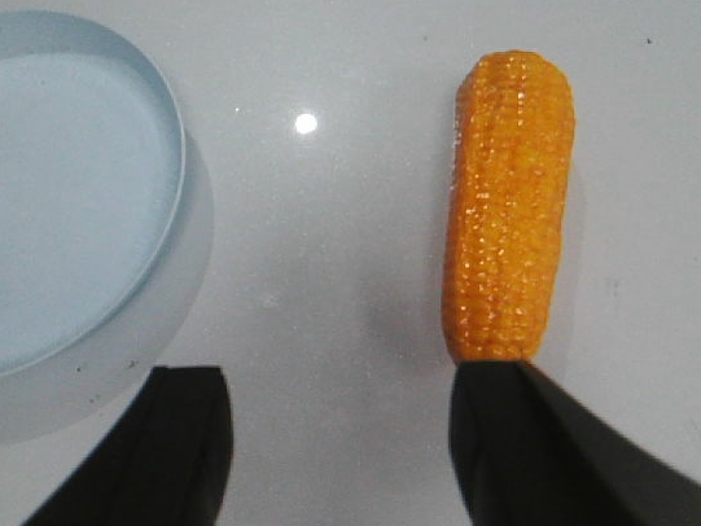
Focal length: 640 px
d_depth(the spot at (534,7), the spot at (441,402))	2 inches.
d_depth(the spot at (21,29), the spot at (513,314))	4 inches.
Distance (the spot at (241,112), the spot at (513,314))	6 inches.
the spot at (241,112) distance from lens	12 inches.
estimated depth of the spot at (288,270)	11 inches.
the spot at (617,145) depth estimate	11 inches.
distance between the spot at (21,29) and the spot at (441,402)	11 inches.
